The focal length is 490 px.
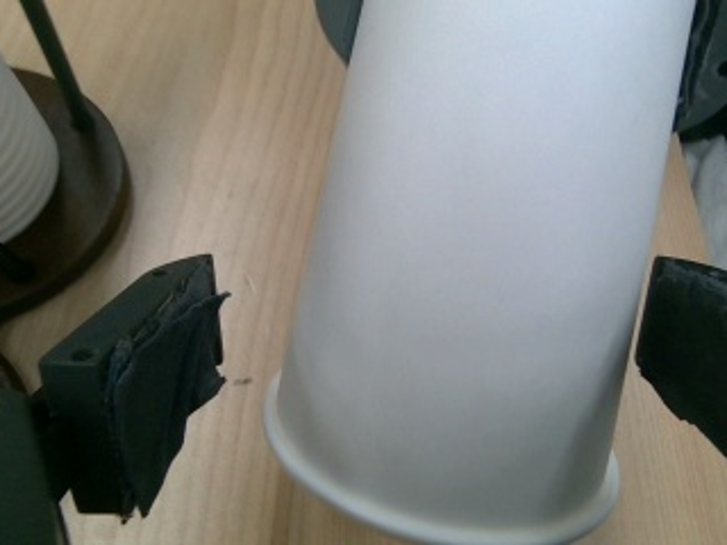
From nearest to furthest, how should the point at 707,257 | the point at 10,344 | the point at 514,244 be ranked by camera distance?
the point at 514,244, the point at 10,344, the point at 707,257

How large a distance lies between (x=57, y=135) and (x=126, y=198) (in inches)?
1.35

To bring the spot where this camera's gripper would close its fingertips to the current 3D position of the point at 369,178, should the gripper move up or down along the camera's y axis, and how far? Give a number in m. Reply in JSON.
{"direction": "up", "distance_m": 0.022}

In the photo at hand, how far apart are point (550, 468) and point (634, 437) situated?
0.121 meters

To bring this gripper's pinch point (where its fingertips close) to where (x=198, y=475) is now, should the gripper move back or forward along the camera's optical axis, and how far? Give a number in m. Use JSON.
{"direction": "forward", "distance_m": 0.046}

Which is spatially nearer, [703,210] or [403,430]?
[403,430]

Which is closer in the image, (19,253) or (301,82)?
(19,253)

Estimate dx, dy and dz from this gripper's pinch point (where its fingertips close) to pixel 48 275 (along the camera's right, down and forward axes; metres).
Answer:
(-0.119, -0.006, 0.055)

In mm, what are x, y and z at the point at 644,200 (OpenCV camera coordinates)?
(45, -11, 77)

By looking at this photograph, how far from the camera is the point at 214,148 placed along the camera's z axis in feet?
0.693

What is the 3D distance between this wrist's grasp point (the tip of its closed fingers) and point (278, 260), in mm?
94

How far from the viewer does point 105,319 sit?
73 mm

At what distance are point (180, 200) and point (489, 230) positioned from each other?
0.158m

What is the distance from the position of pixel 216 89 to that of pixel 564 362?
0.199 metres

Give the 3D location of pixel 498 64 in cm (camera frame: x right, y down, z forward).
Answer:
(1.9, -2.9, 6.8)

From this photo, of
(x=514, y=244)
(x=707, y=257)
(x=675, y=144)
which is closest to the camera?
(x=514, y=244)

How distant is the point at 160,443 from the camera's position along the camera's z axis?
76mm

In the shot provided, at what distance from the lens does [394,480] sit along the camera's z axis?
0.276ft

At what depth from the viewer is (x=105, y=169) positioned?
0.189m

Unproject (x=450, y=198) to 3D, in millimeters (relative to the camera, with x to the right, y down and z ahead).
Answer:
(13, -11, 72)

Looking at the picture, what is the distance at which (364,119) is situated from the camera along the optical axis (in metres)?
0.079

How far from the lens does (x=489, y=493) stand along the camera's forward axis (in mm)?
88

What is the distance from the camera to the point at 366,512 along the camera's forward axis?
8.0 cm

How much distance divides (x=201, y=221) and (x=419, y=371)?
145 mm

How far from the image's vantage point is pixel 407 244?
74mm

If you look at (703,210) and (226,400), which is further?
(703,210)

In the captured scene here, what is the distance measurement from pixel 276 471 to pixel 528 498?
0.318 ft
